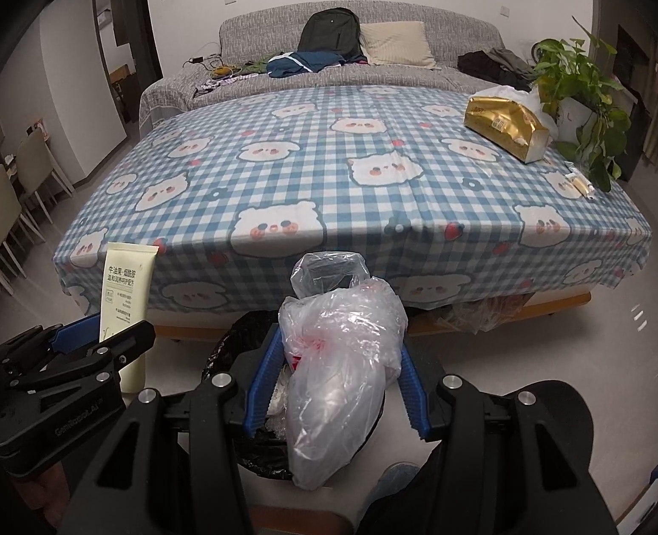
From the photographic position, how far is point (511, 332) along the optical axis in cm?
61.2

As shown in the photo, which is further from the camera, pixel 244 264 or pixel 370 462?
pixel 370 462

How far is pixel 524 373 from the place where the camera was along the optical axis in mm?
533

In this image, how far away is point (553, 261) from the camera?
0.964 feet

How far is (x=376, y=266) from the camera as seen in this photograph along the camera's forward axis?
30.5 centimetres

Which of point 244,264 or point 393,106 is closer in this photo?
point 244,264

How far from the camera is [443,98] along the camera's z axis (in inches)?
21.30

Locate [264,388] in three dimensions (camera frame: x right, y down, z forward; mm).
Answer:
(-22, 41, 80)

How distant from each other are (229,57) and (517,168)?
1750mm

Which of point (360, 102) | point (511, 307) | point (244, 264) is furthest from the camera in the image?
point (360, 102)

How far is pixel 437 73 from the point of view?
100.2 centimetres

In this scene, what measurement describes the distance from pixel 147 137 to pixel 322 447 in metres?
0.848

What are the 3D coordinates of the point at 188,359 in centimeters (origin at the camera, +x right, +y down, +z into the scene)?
(-40.9, 26.5, 64.8)

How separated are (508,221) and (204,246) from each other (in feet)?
1.145

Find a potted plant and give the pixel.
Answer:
(580,87)

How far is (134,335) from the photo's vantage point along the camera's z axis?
0.120 metres

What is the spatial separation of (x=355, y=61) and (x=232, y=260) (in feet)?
4.639

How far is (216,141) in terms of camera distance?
1.420 feet
